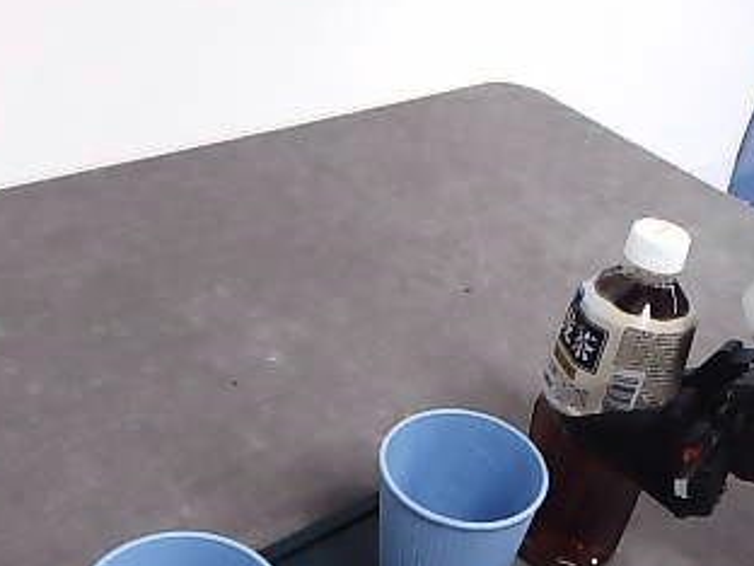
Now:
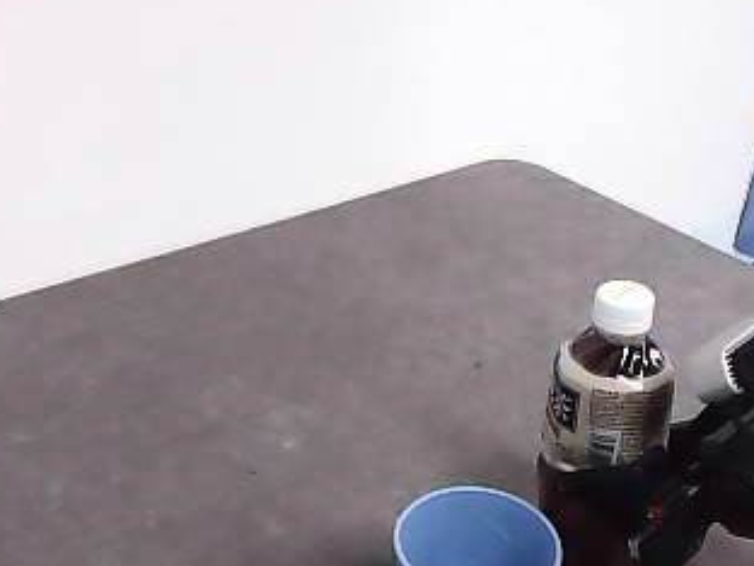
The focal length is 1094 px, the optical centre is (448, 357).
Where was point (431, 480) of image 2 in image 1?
[416, 401]
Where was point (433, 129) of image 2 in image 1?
[435, 46]
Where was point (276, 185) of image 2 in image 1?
[271, 92]
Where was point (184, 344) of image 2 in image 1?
[171, 250]
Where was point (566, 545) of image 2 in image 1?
[556, 474]
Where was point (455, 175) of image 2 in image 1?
[454, 95]
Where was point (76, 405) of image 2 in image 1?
[57, 305]
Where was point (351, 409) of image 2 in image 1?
[338, 327]
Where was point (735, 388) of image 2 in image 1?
moved
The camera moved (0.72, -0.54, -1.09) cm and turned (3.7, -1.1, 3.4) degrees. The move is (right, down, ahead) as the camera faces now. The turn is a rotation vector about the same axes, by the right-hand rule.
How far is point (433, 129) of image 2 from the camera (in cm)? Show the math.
Same point in image 1: (435, 46)
Lens distortion: small
Without the rotation = (435, 46) rotated by (-3.7, 1.1, -3.4) degrees = (440, 122)
Disparity in x = 440 - 433 = 7 px, too small to triangulate
Estimated depth ≈ 115.8 cm
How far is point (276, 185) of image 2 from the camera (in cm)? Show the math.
Same point in image 1: (271, 92)
Lens distortion: small
Without the rotation = (271, 92) rotated by (-3.7, 1.1, -3.4) degrees = (282, 176)
Disparity in y = 176 - 185 = -9 px, too small to triangulate
Estimated depth ≈ 103.4 cm
